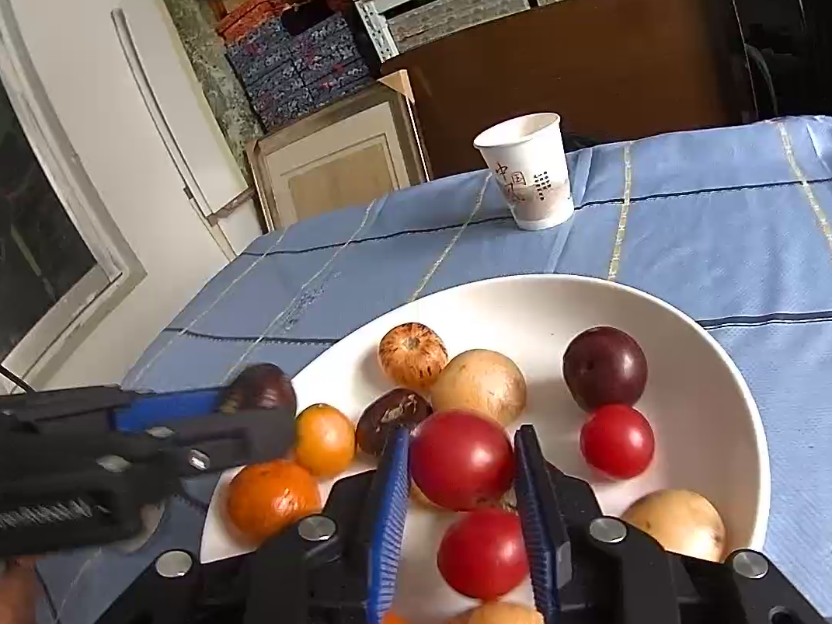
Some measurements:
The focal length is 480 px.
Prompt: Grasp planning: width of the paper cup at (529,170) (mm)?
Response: 60 millimeters

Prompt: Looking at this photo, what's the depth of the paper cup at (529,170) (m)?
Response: 0.357 meters

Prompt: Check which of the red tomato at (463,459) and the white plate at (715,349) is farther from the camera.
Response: the white plate

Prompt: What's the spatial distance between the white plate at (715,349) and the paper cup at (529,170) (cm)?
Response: 22.5 centimeters

